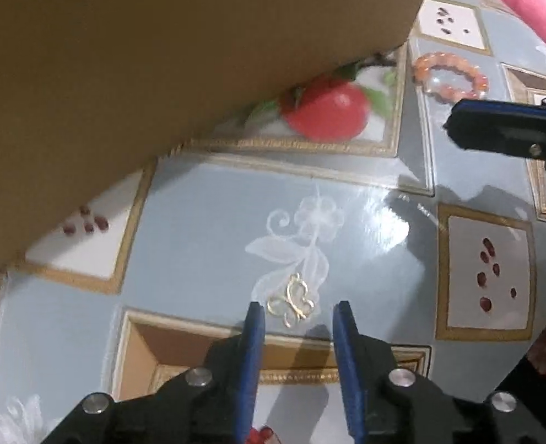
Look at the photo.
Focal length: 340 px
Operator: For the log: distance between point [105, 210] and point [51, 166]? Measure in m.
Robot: 0.040 meters
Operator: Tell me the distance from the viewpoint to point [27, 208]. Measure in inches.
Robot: 4.6 inches
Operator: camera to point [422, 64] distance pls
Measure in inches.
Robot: 7.2 inches
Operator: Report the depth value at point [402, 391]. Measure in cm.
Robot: 6.8 centimeters
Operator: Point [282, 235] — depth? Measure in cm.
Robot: 14.5 centimeters
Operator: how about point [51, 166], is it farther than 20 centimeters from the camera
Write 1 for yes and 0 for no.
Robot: 0
